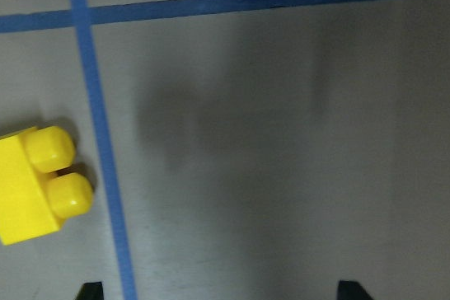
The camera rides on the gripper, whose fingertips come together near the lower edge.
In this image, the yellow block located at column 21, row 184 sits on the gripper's left.
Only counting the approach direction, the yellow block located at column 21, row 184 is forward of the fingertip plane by 5.4 centimeters.
